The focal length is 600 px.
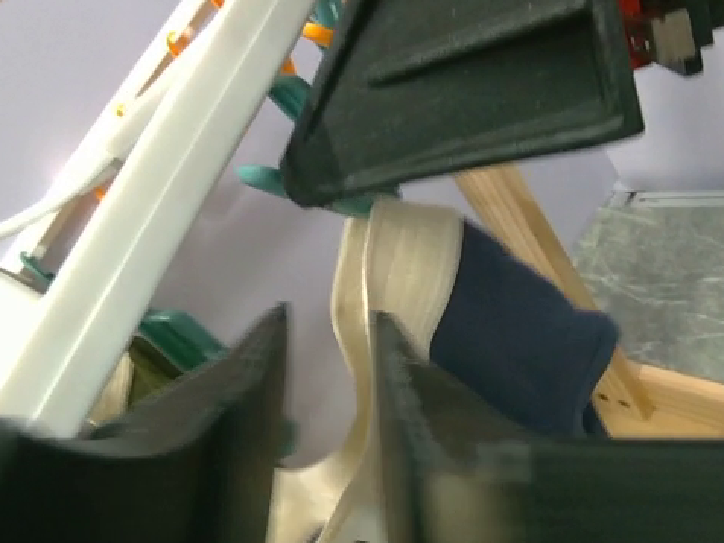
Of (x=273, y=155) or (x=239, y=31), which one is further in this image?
(x=273, y=155)

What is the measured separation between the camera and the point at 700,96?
25.92 inches

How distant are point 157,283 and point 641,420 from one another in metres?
0.532

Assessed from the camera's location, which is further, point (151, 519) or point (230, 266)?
point (230, 266)

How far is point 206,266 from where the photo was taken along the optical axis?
1.549 feet

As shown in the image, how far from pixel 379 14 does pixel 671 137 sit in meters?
0.717

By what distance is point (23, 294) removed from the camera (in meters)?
0.162

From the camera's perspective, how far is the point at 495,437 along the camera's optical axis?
0.248 ft

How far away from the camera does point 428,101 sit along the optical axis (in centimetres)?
12.1

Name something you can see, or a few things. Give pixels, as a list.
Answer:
- underwear (525, 341)

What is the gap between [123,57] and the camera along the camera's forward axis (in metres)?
0.419

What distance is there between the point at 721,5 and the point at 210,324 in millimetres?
424

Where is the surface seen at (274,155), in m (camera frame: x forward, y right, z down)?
(0.497, -0.074, -0.097)

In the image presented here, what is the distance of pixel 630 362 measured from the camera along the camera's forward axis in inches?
20.82

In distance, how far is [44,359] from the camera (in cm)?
10.4

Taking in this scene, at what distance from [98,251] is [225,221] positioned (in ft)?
1.237

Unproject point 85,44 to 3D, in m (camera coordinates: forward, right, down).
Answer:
(0.404, -0.192, -0.158)

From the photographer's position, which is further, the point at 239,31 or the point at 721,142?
the point at 721,142
